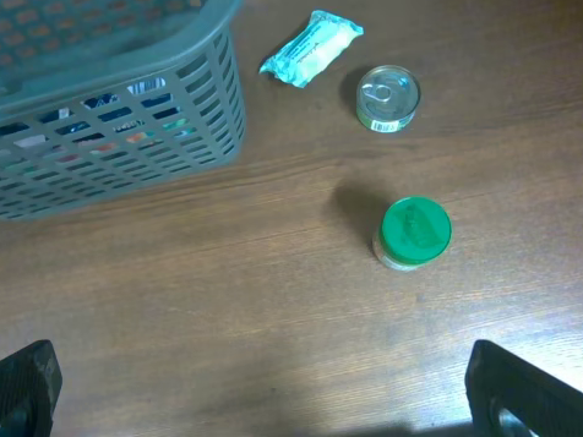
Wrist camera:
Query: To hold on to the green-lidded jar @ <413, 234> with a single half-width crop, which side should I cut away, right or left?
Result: left
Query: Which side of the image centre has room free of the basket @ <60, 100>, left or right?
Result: right
